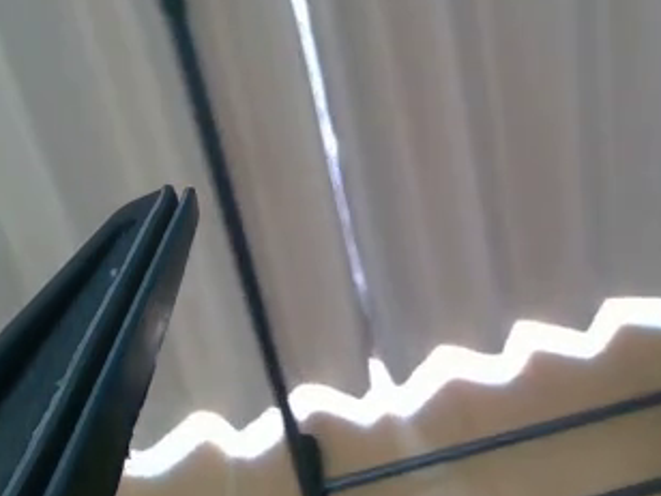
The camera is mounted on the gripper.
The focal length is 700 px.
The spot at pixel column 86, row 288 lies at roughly 0.176 metres from the camera.
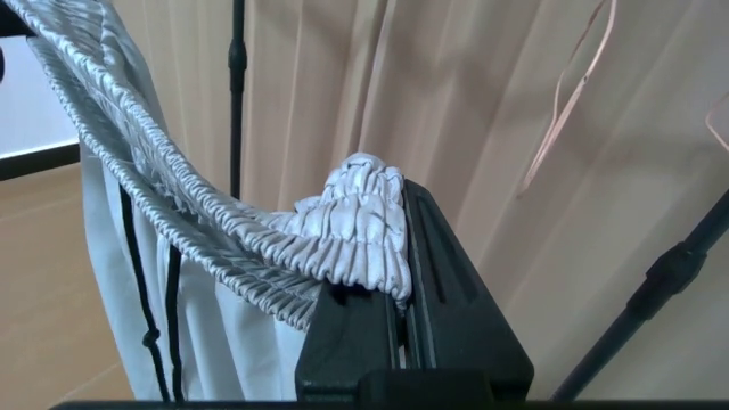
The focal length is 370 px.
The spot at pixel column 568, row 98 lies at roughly 0.604 metres from the camera.
